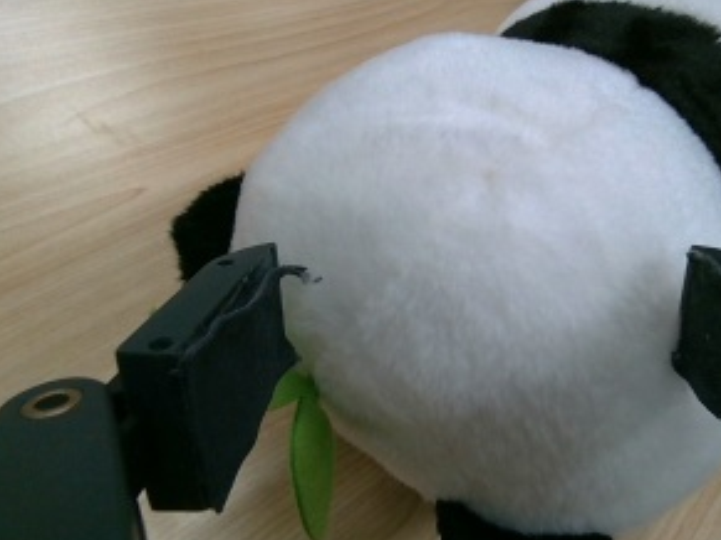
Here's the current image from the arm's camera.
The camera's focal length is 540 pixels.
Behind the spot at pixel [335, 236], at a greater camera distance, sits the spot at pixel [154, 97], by 12.8 centimetres.
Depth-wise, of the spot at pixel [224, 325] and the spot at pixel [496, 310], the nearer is the spot at pixel [224, 325].
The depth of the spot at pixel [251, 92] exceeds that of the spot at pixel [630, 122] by 14.8 centimetres.
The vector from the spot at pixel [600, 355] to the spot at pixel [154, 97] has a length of 22.3 centimetres.
